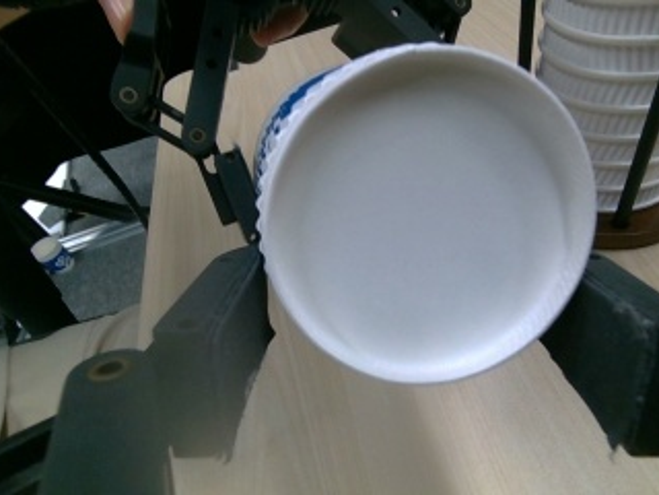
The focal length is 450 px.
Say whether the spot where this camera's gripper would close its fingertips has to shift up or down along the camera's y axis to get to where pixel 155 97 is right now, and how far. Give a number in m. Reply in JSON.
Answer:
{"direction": "up", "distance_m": 0.054}

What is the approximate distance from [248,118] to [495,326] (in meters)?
0.366

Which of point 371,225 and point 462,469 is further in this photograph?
point 462,469

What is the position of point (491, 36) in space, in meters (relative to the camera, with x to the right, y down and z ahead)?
(0.149, -0.194, 0.399)

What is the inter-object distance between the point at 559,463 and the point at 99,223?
154.9 cm

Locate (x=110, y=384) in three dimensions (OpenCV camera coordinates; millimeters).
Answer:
(-30, 19, 63)

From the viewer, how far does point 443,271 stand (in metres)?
0.077

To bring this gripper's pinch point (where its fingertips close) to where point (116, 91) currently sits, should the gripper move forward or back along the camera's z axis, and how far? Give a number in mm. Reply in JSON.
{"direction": "forward", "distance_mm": 34}

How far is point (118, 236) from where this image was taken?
55.74 inches

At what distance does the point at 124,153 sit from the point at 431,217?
1812mm

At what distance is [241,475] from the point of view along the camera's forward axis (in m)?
0.197

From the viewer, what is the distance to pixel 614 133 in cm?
19.2

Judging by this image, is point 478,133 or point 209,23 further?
point 209,23

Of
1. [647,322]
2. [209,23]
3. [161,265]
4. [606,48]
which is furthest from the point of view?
[161,265]

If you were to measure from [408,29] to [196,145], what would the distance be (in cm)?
8.3

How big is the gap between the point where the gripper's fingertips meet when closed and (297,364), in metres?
0.131

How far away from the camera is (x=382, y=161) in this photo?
7.3 cm

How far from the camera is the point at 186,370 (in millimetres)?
70

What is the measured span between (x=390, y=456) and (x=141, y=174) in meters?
1.566

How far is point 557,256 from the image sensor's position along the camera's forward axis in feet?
0.247

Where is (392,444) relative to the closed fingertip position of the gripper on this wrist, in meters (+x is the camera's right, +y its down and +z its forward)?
(0.009, 0.078, 0.078)

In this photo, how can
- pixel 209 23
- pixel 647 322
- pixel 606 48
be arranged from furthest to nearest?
pixel 606 48 > pixel 209 23 > pixel 647 322

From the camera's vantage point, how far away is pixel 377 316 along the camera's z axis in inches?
3.03

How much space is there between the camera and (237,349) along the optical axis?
78mm

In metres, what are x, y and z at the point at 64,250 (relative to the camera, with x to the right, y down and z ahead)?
(-0.789, 0.009, 1.400)

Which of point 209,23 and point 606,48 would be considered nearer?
point 209,23

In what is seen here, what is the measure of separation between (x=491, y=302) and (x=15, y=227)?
0.534 metres
